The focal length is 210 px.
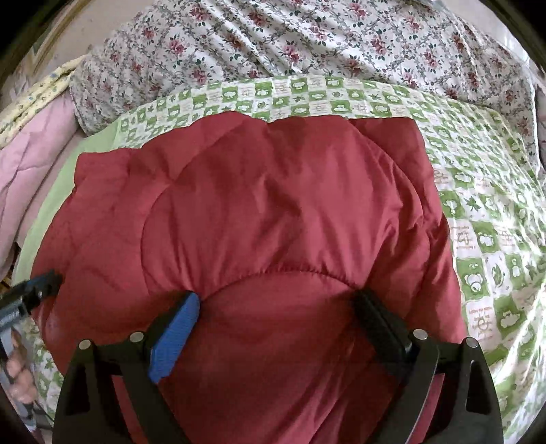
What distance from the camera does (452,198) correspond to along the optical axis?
186mm

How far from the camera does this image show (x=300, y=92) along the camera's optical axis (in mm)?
381

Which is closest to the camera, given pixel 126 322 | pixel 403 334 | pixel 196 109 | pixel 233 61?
pixel 403 334

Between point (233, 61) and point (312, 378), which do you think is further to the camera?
point (233, 61)

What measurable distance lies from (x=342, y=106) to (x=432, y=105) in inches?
9.18

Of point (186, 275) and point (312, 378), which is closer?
point (312, 378)

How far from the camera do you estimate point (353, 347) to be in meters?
0.081

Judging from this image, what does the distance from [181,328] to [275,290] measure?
0.154ft

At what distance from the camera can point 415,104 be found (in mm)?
312

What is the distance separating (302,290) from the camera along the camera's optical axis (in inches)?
3.68

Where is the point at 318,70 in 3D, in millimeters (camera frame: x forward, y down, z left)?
(375, -382, -97)

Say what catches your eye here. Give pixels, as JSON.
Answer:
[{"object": "green-and-white checked sheet", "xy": [478, 191]}, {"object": "floral quilt", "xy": [307, 44]}]

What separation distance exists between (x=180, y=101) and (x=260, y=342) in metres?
0.569

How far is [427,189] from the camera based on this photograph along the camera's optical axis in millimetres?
103

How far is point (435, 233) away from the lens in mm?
98

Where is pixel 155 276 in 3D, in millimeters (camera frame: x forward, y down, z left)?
(102, 24, 68)

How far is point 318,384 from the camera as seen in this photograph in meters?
0.072

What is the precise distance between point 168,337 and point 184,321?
0.56 inches
